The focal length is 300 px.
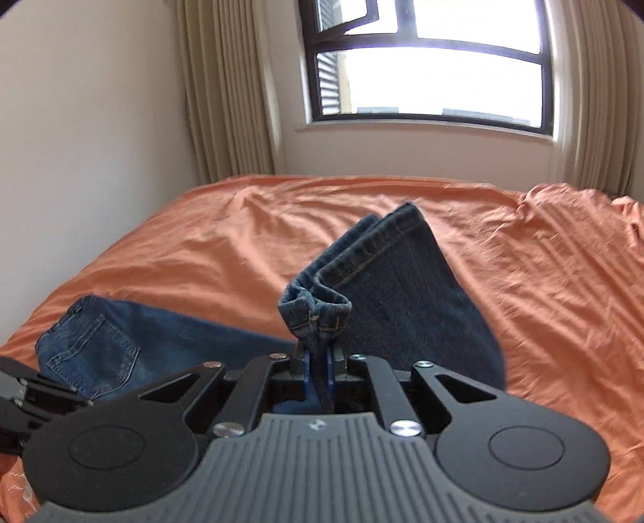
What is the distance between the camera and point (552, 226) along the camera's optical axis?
53.6 centimetres

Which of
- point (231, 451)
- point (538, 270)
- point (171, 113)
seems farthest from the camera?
point (171, 113)

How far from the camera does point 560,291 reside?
416 millimetres

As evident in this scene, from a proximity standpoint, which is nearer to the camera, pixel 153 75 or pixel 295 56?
pixel 153 75

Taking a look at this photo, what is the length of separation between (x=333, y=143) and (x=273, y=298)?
4.234 feet

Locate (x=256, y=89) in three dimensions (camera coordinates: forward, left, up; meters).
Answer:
(1.336, 0.342, 0.959)

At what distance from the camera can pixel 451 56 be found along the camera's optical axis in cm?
119.8

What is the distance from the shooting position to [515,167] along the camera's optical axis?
126.4 centimetres

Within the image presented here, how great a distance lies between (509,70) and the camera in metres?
1.117

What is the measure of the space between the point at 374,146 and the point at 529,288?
1.245m

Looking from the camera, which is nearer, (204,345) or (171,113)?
(204,345)

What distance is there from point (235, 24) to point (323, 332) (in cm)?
176.0

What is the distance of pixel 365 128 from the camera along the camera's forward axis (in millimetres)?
1438

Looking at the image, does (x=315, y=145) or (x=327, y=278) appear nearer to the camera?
(x=327, y=278)

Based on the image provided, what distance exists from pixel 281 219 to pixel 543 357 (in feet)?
2.013

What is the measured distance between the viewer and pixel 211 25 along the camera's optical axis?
3.855ft

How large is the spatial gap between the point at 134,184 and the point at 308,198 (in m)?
0.990

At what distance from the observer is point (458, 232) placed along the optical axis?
0.617 metres

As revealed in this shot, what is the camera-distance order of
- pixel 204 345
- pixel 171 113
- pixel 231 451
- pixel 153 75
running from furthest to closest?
pixel 171 113
pixel 153 75
pixel 204 345
pixel 231 451

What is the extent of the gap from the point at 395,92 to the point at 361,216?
3.876 ft

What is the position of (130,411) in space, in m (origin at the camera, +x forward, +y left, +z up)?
(0.055, 0.045, -0.033)

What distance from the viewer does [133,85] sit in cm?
105.5

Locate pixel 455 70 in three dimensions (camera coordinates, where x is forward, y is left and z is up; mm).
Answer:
(1240, -732, 1098)
